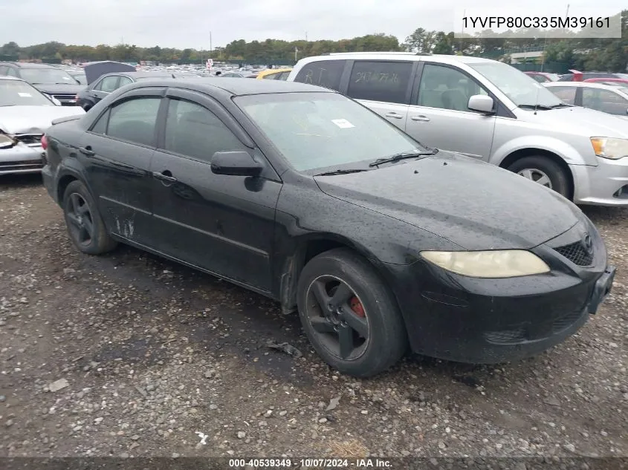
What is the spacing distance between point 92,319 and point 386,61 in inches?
191

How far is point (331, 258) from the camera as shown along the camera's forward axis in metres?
2.91

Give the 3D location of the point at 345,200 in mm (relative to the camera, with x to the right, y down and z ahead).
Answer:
(173, -194, 2953)

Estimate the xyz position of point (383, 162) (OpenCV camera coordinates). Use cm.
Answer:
(47, -49, 355)

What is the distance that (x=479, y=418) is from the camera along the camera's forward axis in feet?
8.85

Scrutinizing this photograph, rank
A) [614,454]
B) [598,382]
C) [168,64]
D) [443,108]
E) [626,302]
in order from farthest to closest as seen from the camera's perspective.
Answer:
[168,64] → [443,108] → [626,302] → [598,382] → [614,454]

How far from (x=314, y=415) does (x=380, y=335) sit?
20.8 inches

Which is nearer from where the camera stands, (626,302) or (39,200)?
(626,302)

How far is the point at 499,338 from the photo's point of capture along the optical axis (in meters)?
2.60

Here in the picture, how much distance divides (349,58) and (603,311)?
464 centimetres

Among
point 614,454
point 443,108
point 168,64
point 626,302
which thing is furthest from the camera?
point 168,64

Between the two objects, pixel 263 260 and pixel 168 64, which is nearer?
pixel 263 260

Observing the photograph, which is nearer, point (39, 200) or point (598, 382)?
point (598, 382)

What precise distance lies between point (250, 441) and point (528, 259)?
5.30ft

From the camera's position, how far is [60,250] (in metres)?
4.92

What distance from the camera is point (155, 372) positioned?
3080mm

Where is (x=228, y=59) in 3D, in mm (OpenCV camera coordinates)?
(-10709, -21978, 66750)

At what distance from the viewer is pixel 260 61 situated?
58.2 m

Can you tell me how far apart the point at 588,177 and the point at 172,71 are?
1703 cm

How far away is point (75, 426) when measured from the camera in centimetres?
264

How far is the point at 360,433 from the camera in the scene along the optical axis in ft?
8.50

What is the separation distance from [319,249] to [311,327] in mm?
462

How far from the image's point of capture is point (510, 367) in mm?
3119
